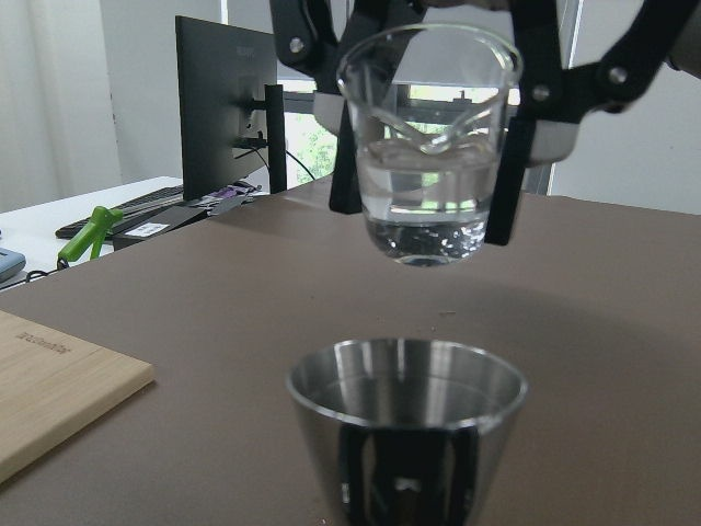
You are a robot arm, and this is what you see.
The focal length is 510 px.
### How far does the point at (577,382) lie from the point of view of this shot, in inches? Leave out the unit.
19.3

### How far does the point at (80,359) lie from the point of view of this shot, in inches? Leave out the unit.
18.4

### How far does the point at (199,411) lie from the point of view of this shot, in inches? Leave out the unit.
17.1

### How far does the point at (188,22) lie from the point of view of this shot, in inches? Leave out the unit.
33.8

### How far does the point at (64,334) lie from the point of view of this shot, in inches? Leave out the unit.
20.0

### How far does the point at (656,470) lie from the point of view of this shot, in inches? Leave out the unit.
15.1

